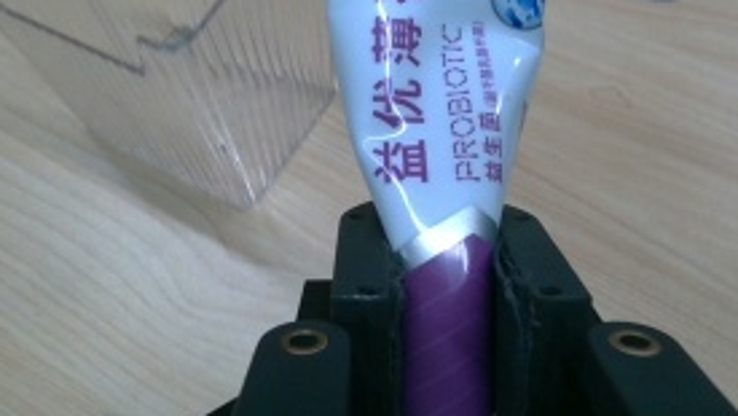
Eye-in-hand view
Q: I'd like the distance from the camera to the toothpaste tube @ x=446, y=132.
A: 8.7 cm.
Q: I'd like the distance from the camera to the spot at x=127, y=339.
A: 23.5 cm.
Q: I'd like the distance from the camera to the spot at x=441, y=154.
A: 8.6 cm.
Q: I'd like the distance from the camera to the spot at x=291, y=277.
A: 24.5 cm.
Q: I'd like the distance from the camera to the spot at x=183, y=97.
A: 18.7 cm.
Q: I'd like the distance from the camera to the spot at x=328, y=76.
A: 27.0 cm.
